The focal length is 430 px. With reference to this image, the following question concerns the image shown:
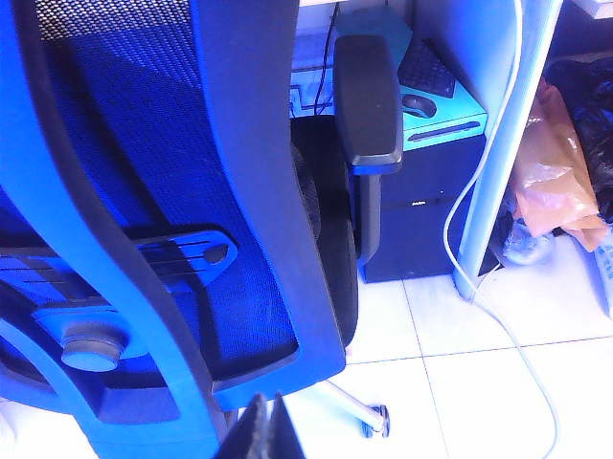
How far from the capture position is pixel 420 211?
836 millimetres

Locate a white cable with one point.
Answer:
(448,226)

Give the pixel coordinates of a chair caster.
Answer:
[380,419]

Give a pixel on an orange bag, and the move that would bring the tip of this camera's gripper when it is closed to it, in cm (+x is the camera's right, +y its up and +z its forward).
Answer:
(550, 181), offset (47.6, 12.9, 76.3)

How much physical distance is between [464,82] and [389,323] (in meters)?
0.52

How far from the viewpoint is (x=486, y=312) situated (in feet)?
3.16

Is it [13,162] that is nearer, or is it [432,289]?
[13,162]

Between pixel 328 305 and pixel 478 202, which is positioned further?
pixel 478 202

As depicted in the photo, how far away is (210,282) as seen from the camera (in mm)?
453

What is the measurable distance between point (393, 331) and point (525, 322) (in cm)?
28.1

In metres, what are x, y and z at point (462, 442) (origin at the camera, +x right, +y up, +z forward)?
(0.271, -0.388, 0.791)

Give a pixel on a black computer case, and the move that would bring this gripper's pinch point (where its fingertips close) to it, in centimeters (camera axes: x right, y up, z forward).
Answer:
[420, 209], offset (21.7, 7.2, 73.6)

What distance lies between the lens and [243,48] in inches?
8.12

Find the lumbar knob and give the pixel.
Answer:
(91, 349)

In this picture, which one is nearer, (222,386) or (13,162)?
(13,162)

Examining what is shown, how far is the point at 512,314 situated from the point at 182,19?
92.2 cm

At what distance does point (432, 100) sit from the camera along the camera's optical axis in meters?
0.74

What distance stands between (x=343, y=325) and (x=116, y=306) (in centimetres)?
28.9

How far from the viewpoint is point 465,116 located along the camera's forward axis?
0.70 m

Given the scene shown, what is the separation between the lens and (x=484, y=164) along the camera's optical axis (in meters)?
0.74

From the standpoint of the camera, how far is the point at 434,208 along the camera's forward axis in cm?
82.9

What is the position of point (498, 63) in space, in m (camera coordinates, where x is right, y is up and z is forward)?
(0.272, 0.240, 0.638)
